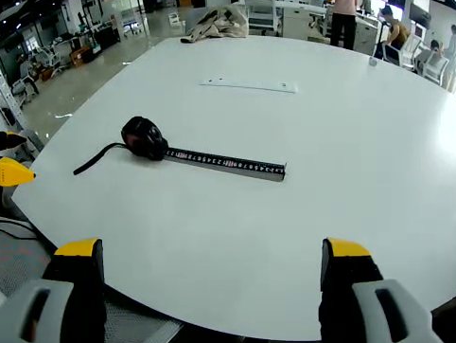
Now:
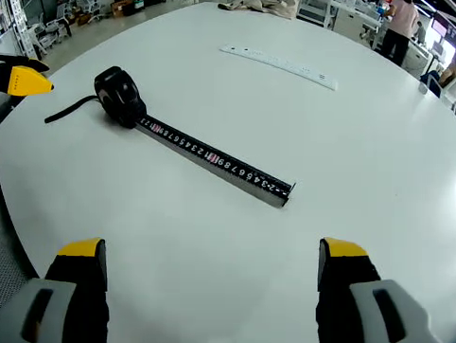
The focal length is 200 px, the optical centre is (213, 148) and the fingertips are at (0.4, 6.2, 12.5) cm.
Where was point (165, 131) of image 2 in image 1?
[188, 155]
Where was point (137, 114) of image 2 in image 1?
[163, 148]
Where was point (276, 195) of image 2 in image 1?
[276, 173]
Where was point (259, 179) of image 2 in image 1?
[263, 167]
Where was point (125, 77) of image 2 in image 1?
[149, 123]
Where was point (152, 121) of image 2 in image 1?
[176, 151]
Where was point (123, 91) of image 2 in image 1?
[152, 134]
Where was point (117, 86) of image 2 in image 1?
[147, 131]
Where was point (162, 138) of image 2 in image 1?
[187, 161]
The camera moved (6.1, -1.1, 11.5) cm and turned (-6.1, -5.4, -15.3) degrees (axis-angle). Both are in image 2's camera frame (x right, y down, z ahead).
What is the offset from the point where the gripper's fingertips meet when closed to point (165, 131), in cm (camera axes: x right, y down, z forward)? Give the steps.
Match in image 1: (188, 155)
Lens distortion: small
Corrected for the turn = (188, 155) rotated by (6.1, 5.4, 15.3) degrees = (209, 130)
Parallax in x = 209 - 165 = 44 px
Pixels from centre = 209 - 213 = -4 px
Depth = (focal length * move right - pixels from centre * move ahead) / parallax = (200 * 6.1 - (-4) * 11.5) / 44 = (1220 - (-46)) / 44 = 1266 / 44 = 28.8 cm
Right of the camera: about -7.2 cm
Down from the camera: about -2.5 cm
Offset = (right, down, depth) - fingertips = (-7.2, -2.5, 28.8) - (0.4, 6.2, 12.5) = (-7.6, -8.7, 16.3) cm
Between the fingers? no
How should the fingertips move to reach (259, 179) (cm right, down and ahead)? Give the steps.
Match in image 1: (263, 167)
Lens distortion: small
Corrected for the turn = (263, 167) rotated by (6.1, 5.4, 15.3) degrees = (279, 161)
Parallax in x = 279 - 259 = 20 px
Pixels from centre = 279 - 213 = 66 px
Depth = (focal length * move right - pixels from centre * move ahead) / parallax = (200 * 6.1 - 66 * 11.5) / 20 = (1220 - 759) / 20 = 461 / 20 = 23.1 cm
Right of the camera = (x - centre x) * depth / focal length = (259 - 213) * 23.1 / 200 = 5.3 cm
Down from the camera = (y - centre y) * depth / focal length = (179 - 148) * 23.1 / 200 = 3.6 cm
Offset = (right, down, depth) - fingertips = (5.3, 3.6, 23.1) - (0.4, 6.2, 12.5) = (4.9, -2.6, 10.6) cm
Between the fingers? no
